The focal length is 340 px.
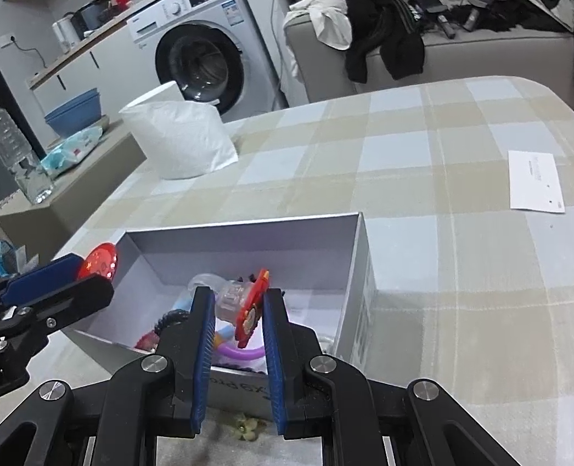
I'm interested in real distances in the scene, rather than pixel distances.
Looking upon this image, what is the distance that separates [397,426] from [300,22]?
1.210 metres

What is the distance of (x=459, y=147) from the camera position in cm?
30.3

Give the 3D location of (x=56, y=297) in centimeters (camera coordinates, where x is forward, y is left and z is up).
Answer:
(12.9, 10.6, -3.3)

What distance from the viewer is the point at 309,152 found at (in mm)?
392

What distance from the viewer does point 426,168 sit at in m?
0.295

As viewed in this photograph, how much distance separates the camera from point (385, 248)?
241mm

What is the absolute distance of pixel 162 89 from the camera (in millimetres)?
446

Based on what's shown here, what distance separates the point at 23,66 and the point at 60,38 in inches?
22.71

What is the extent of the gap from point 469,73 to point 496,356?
3.596 feet

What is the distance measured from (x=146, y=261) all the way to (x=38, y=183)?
0.398m

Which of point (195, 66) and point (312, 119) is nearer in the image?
point (312, 119)

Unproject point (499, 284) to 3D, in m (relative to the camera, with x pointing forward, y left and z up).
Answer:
(0.181, -0.135, -0.034)

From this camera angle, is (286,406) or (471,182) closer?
(286,406)

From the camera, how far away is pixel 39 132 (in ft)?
6.135

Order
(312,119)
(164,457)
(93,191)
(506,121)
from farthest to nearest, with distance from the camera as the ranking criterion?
(93,191), (312,119), (506,121), (164,457)

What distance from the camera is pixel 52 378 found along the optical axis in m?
0.222

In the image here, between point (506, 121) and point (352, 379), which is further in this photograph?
point (506, 121)

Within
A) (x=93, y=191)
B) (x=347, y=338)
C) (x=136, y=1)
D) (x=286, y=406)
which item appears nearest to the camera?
(x=286, y=406)

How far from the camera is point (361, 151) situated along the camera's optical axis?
35.6 cm

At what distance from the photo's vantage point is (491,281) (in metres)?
0.185

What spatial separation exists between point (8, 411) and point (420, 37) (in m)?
1.352

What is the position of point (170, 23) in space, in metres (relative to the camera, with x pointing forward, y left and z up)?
(1.233, 0.492, 0.937)
